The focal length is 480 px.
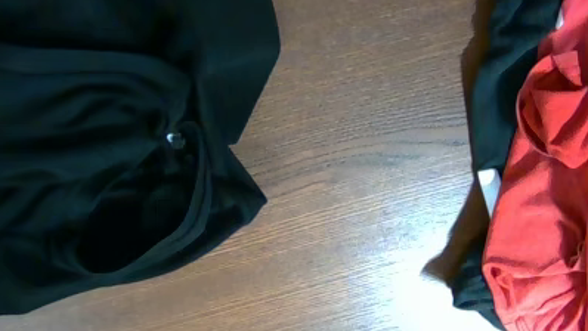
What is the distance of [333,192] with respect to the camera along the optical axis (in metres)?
0.342

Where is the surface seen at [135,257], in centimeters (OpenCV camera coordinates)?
(-9.9, 5.8, 29.2)

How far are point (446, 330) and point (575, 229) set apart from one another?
120mm

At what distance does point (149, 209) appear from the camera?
0.300m

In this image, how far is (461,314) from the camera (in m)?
0.376

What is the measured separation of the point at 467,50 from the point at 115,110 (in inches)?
9.13

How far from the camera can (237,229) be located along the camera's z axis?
0.318 metres

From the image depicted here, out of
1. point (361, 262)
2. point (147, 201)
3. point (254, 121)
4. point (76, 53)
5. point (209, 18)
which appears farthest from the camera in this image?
point (361, 262)

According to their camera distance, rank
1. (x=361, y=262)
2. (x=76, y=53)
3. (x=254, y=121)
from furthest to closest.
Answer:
(x=361, y=262) > (x=254, y=121) > (x=76, y=53)

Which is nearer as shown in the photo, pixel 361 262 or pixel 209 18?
pixel 209 18

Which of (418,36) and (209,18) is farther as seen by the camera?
(418,36)

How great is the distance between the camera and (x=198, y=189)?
291 millimetres

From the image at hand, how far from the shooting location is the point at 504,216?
1.116ft

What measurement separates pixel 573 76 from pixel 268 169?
20.7 cm

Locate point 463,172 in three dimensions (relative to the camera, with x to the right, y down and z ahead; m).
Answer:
(0.122, 0.005, 0.352)

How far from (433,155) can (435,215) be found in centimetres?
4.4

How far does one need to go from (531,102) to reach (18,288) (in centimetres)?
36.1

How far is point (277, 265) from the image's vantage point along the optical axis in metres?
0.347

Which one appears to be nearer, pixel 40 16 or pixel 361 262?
pixel 40 16

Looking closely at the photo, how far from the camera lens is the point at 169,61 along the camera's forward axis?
0.273m

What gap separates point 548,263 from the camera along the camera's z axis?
34.2 cm

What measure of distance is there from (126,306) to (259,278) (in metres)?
0.099

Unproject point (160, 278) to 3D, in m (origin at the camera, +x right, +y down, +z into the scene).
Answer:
(-0.097, 0.082, 0.337)
